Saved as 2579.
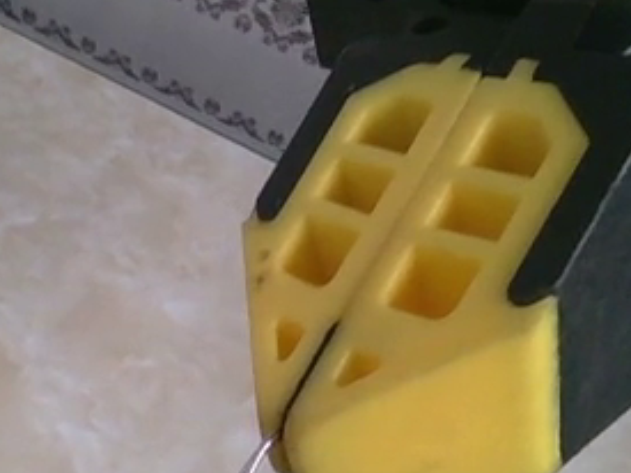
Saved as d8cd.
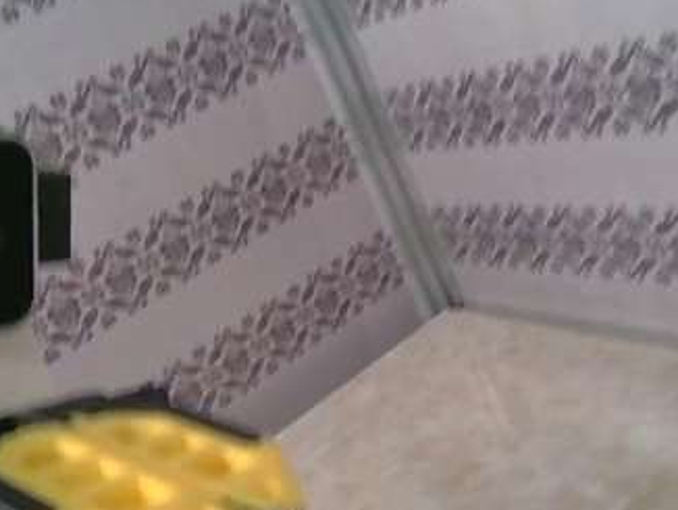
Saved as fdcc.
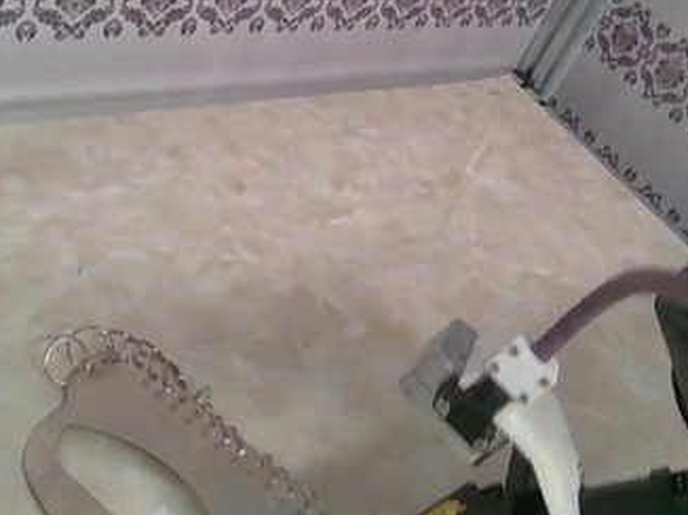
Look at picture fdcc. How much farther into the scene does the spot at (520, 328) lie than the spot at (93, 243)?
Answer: ~0.084m
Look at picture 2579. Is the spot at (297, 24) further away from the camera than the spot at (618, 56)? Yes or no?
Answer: yes
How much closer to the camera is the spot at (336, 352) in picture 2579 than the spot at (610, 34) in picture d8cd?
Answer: 0.479m
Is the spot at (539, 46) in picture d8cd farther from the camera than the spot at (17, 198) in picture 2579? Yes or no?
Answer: yes
